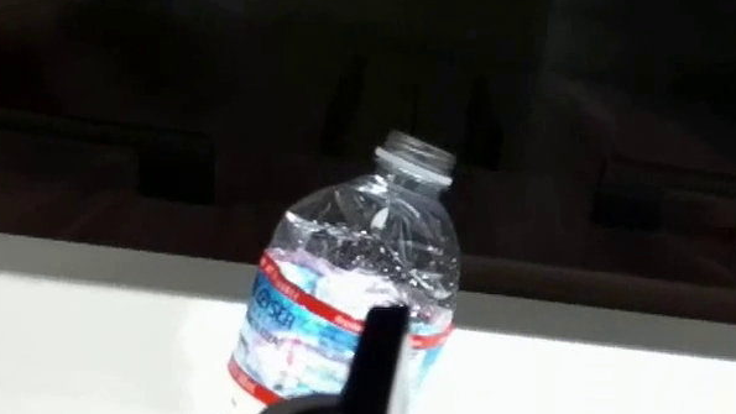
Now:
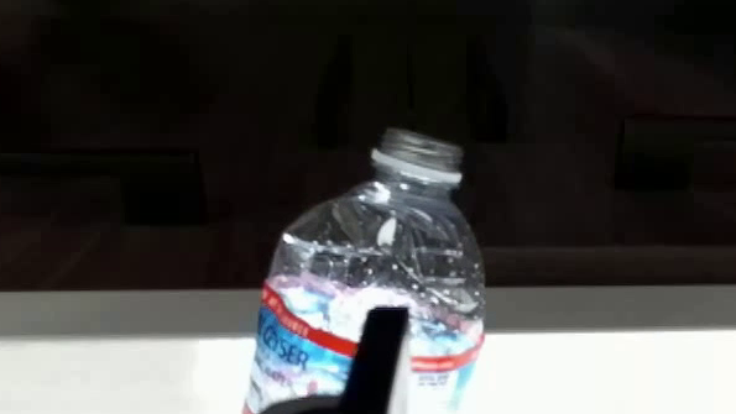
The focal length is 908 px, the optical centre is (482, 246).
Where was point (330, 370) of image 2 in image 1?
[314, 332]
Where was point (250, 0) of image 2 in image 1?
[273, 14]
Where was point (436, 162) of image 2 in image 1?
[431, 164]
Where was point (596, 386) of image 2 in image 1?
[548, 391]
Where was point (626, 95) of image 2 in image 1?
[615, 147]
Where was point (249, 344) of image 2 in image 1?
[242, 307]
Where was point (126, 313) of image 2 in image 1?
[133, 268]
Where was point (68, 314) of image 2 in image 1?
[80, 262]
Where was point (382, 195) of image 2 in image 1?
[380, 188]
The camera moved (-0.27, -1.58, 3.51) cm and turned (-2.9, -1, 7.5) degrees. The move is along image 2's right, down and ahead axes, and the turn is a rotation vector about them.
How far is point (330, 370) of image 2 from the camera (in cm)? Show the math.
In image 1: (314, 332)
Lens distortion: small
Corrected for the turn = (314, 332) rotated by (2.9, 1, -7.5) degrees = (341, 306)
Shift in y = 306 - 370 = -64 px
Pixels from centre = 306 - 246 = 60 px
Depth = (focal length * move down - pixels from centre * move ahead) / shift = (908 * (-1.58) - 60 * 3.51) / (-64) = (-1434.64 - 210.6) / (-64) = -1645.24 / (-64) = 25.7 cm
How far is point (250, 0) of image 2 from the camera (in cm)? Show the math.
In image 1: (273, 14)
Lens distortion: small
Corrected for the turn = (273, 14) rotated by (2.9, 1, -7.5) degrees = (255, -6)
Shift in y = -6 - 0 = -6 px, too small to triangulate
Estimated depth ≈ 111.8 cm
